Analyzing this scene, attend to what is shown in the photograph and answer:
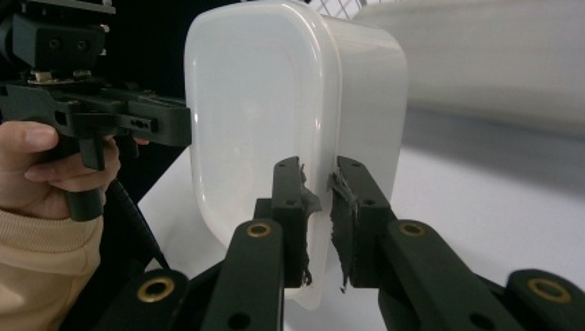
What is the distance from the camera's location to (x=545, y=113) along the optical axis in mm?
206

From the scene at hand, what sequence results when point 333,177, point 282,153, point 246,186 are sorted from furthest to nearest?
point 246,186, point 282,153, point 333,177

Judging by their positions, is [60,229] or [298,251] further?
[60,229]

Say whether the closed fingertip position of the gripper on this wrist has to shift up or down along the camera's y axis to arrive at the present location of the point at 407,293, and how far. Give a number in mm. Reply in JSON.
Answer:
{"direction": "down", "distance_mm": 17}

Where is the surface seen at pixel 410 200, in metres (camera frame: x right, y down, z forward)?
(0.096, 0.029, 0.241)

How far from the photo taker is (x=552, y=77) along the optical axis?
0.709ft

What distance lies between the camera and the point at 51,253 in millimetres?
246

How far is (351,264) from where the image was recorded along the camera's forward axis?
0.076 metres

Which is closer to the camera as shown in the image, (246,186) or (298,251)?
(298,251)

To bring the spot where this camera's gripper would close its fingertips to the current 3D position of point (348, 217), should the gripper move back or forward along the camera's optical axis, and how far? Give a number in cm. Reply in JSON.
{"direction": "back", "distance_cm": 3.2}

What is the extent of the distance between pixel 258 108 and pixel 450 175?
6.78 inches

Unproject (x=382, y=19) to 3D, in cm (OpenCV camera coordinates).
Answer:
(11.6, -18.5, 38.1)

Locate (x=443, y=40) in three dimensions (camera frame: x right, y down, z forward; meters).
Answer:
(0.152, -0.125, 0.299)

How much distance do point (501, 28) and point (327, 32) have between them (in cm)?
25.8

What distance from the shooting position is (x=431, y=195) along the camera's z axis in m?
0.235

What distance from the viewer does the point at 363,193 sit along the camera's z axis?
78 mm

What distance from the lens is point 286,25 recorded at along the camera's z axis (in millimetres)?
101

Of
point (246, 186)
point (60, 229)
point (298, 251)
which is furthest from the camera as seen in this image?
point (60, 229)

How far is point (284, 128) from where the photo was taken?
0.125 meters

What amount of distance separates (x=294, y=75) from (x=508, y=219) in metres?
0.182

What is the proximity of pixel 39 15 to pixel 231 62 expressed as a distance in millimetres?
132

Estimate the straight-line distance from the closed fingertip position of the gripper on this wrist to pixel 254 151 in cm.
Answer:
5.1

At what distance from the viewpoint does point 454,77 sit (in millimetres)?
266

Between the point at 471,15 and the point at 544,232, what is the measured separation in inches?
8.75

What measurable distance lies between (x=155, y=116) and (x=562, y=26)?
0.310m

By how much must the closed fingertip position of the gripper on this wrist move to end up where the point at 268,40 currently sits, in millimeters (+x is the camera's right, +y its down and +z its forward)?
(-18, -54, 2)
